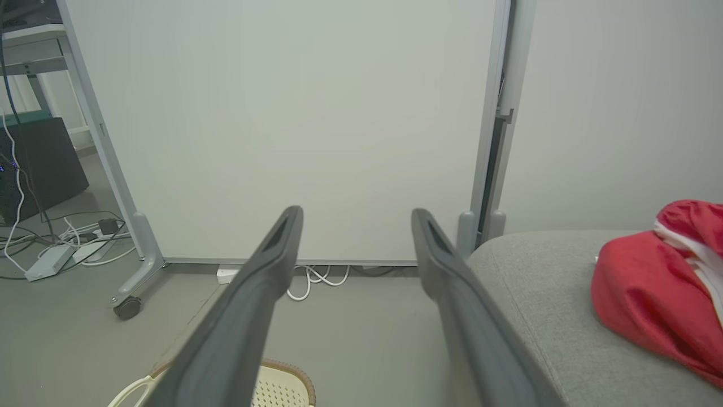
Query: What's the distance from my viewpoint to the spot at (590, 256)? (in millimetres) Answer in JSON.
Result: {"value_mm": 353}
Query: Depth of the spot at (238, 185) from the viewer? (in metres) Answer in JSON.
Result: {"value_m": 0.753}
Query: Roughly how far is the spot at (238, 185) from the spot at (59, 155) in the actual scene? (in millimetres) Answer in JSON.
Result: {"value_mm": 1716}
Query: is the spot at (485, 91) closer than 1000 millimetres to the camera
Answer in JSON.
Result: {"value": true}
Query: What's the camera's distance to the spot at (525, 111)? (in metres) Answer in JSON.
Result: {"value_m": 0.616}
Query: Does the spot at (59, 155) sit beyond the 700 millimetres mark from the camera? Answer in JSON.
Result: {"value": true}
